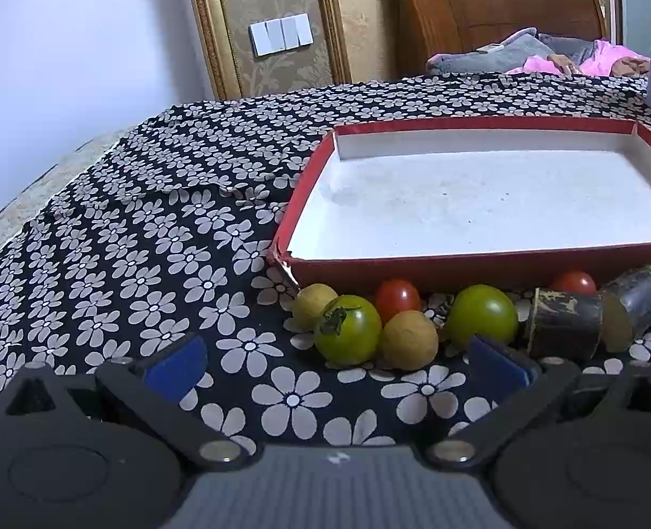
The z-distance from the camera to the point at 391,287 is 205 mm.
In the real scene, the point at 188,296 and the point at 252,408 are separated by 113 mm, point to point.
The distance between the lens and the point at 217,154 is 476 mm.
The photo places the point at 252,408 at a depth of 174 mm.
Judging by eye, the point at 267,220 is 310 mm from the camera.
